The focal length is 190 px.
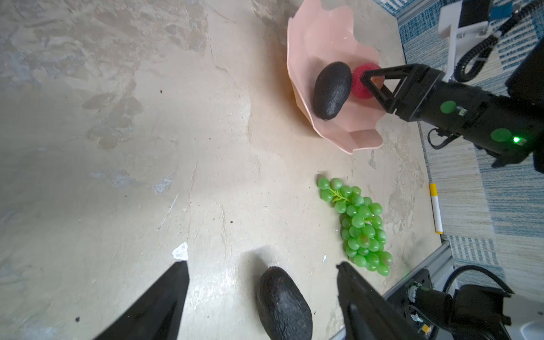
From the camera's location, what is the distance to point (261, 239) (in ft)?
0.826

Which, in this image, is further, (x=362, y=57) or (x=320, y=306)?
(x=362, y=57)

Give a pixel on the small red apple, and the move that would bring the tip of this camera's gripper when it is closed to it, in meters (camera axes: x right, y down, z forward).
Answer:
[359,88], offset (0.166, -0.175, 0.236)

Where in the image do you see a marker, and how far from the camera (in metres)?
(435, 211), 0.557 metres

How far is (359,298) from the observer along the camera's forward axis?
76mm

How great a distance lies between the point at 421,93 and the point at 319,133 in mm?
139

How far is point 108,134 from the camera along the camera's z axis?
186mm

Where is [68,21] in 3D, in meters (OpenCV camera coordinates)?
(-0.190, -0.130, 0.183)

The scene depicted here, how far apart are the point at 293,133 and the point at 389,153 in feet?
1.025

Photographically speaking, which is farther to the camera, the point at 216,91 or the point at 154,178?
the point at 216,91

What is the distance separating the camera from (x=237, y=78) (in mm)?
274

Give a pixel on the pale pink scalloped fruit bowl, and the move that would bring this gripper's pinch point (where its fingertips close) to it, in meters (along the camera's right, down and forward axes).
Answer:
(321, 32), offset (0.103, -0.274, 0.247)

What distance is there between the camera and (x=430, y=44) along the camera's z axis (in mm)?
647

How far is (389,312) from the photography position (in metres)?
0.065

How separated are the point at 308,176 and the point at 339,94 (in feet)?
0.437

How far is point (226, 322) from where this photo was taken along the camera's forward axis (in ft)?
0.702

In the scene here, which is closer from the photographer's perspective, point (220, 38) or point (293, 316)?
point (293, 316)

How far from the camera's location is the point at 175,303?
8.8 centimetres

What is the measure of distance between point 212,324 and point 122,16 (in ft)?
1.087

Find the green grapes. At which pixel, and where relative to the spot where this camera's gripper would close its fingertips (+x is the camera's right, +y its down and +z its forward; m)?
(360, 226), offset (0.154, 0.041, 0.209)

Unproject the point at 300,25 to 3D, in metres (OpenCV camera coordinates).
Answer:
(0.057, -0.206, 0.299)
